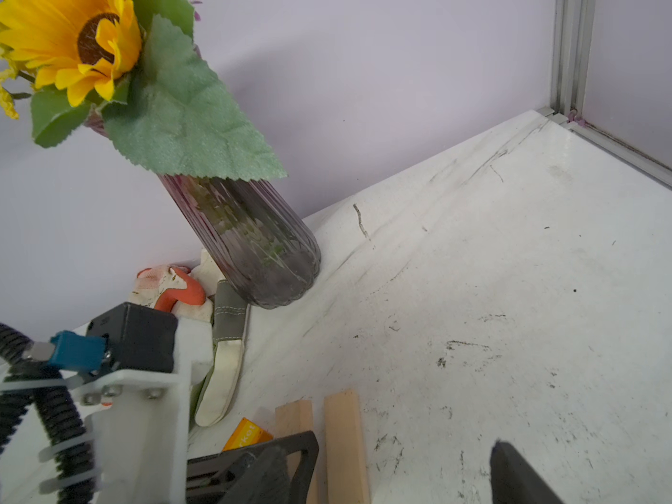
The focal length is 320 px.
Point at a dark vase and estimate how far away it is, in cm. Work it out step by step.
Pixel: (260, 247)
Edges: (209, 251), (283, 199)
Span in the image = √((283 - 209)² + (251 - 199)²) = 90 px
Actual span ≈ 8.4 cm
Depth = focal length × actual span / span in the image = 320 × 8.4 / 90 = 29.9 cm
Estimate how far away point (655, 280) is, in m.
0.251
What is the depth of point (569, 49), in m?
0.406
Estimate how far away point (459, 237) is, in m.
0.341
